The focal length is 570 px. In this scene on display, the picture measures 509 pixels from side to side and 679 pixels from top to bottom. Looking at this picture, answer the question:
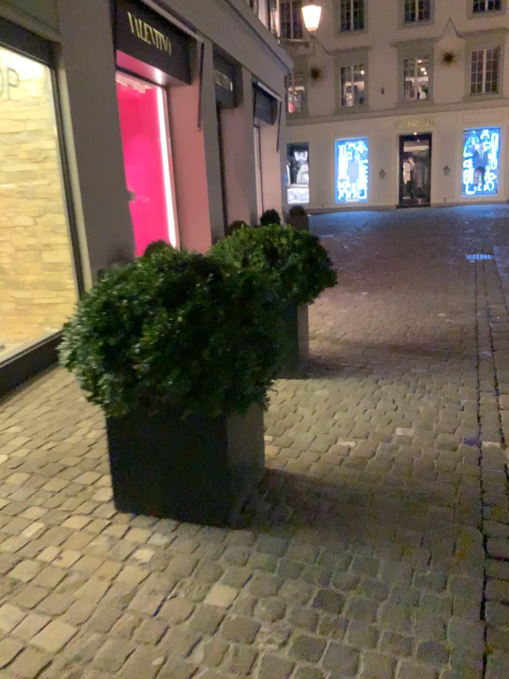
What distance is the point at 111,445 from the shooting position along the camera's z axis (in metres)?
2.18

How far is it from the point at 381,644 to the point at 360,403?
178cm

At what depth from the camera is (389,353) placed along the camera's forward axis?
4156mm

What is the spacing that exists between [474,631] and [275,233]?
2.57 meters

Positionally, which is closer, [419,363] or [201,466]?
[201,466]

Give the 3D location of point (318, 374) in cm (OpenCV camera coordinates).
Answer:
(43, 28, 379)

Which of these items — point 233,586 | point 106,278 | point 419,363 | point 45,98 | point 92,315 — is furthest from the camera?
point 45,98

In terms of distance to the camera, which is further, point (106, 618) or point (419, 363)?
point (419, 363)

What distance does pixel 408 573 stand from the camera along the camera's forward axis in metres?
1.87

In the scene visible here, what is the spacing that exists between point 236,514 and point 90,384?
76 cm

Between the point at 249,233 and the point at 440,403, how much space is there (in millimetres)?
1550

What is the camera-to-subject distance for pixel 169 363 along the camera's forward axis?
186cm

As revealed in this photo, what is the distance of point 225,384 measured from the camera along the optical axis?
190 centimetres

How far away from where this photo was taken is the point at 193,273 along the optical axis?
2074 millimetres

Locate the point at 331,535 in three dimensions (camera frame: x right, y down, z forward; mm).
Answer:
(287, 749, 2086)

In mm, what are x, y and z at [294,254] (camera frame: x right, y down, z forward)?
(255, -483, 3539)

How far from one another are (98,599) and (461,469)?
159cm

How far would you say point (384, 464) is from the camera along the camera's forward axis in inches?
102

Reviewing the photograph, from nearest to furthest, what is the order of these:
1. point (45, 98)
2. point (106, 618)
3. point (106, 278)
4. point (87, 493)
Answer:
1. point (106, 618)
2. point (106, 278)
3. point (87, 493)
4. point (45, 98)

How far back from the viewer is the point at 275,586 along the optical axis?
1832mm

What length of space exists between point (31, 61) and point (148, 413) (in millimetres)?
3378

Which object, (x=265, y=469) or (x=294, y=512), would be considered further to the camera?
(x=265, y=469)

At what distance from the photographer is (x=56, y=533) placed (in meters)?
2.14
